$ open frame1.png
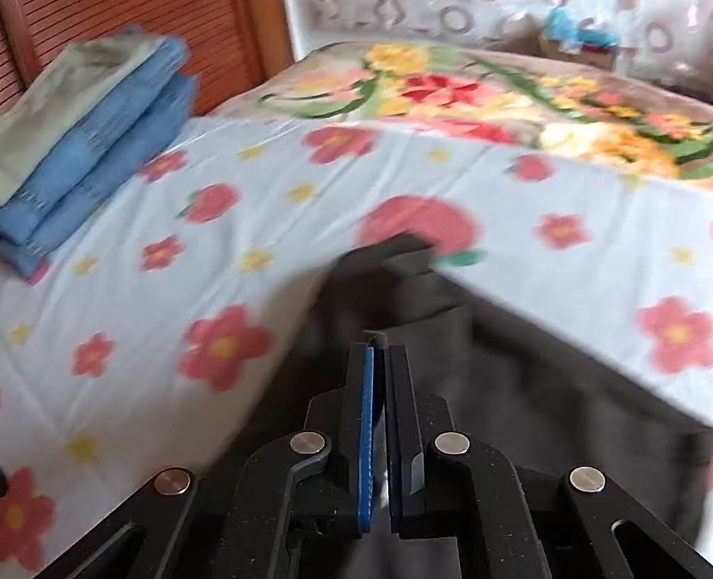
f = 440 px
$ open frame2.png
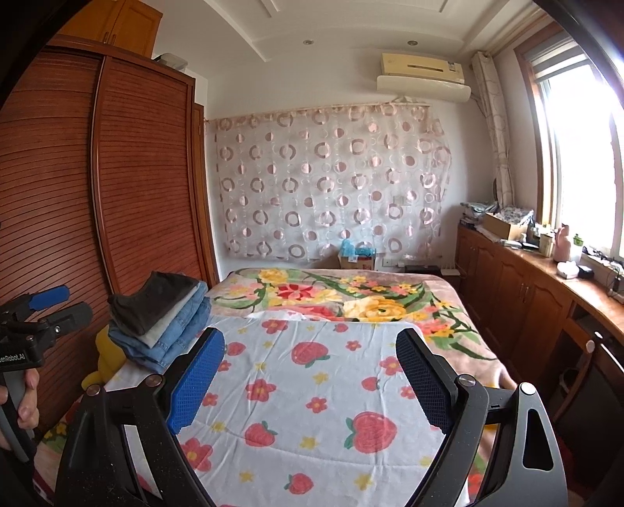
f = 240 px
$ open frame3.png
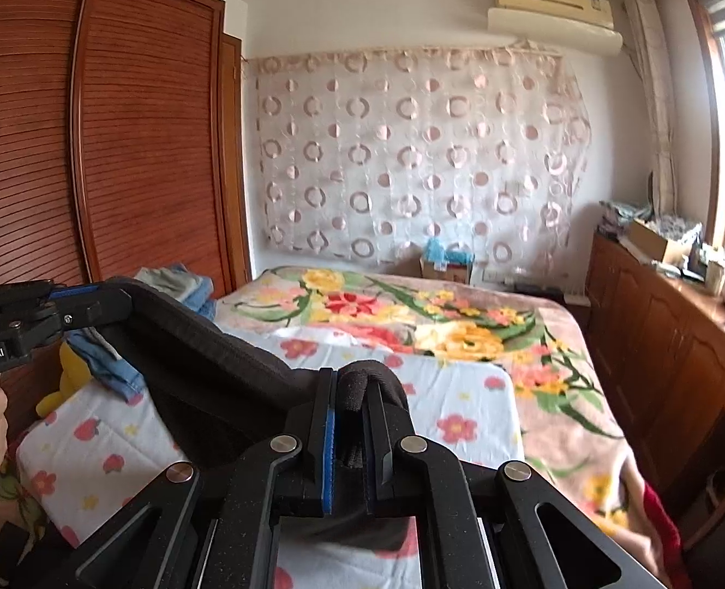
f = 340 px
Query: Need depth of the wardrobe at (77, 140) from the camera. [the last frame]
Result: Judging by eye, the wardrobe at (77, 140) is 59.6 centimetres from the camera.
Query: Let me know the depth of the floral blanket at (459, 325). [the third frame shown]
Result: The distance from the camera to the floral blanket at (459, 325) is 109.5 centimetres.
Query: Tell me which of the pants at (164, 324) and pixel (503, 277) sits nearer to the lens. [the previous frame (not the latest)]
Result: Between the pants at (164, 324) and pixel (503, 277), the one that comes first in depth is the pants at (164, 324).
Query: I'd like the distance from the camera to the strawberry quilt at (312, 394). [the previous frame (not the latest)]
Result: The strawberry quilt at (312, 394) sits 36.4 centimetres from the camera.
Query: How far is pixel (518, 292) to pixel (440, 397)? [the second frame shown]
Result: From pixel (518, 292) to pixel (440, 397) it is 148.3 centimetres.
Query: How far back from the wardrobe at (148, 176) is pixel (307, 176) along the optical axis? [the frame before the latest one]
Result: How much farther pixel (307, 176) is than the wardrobe at (148, 176) from the camera: 106.6 centimetres.
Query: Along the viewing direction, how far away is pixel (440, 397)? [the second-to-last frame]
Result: Judging by eye, pixel (440, 397) is 6.9 centimetres from the camera.
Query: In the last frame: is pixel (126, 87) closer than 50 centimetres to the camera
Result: no
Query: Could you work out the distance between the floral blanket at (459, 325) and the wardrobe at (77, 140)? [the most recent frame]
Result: The actual distance between the floral blanket at (459, 325) and the wardrobe at (77, 140) is close to 128.8 centimetres.
